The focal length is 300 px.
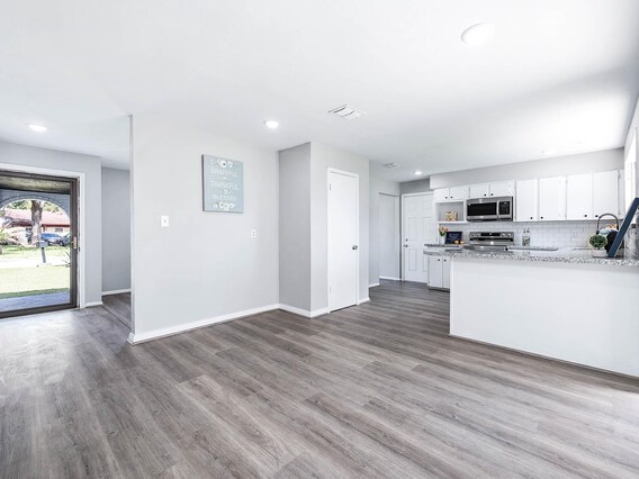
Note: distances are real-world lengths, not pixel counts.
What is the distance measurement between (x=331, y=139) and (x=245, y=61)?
2.03 meters

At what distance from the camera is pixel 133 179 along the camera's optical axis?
3.41 m

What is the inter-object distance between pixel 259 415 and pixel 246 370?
705 mm

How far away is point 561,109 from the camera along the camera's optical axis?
3069 mm

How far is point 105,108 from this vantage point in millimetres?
3268

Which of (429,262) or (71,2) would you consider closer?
(71,2)

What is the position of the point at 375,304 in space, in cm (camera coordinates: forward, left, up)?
(505, -95, -109)

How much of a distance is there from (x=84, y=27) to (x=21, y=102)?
6.23ft

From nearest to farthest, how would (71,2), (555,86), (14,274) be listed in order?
(71,2) → (555,86) → (14,274)

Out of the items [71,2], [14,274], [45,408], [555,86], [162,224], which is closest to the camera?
[71,2]

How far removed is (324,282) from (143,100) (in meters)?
3.04

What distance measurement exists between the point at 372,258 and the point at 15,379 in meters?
5.51

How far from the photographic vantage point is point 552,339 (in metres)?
2.72

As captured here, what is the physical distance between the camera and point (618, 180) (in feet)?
14.6

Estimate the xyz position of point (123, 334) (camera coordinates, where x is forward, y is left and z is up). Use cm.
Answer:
(376, 235, -115)

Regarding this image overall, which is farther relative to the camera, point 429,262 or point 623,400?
point 429,262

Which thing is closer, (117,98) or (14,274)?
(117,98)

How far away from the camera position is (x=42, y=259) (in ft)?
18.0

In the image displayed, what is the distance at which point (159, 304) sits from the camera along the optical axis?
3587 mm

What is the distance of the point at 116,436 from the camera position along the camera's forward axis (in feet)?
6.12

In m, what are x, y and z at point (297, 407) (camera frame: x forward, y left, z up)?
(2.11, 0.15, -1.16)

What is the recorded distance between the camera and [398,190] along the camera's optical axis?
24.8 feet

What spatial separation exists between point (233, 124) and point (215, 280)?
1999mm
